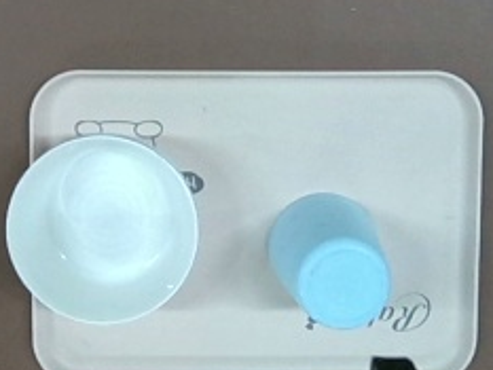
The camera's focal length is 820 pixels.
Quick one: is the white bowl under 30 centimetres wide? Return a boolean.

True

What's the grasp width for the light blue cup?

6.4 centimetres

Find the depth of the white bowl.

54.8 centimetres

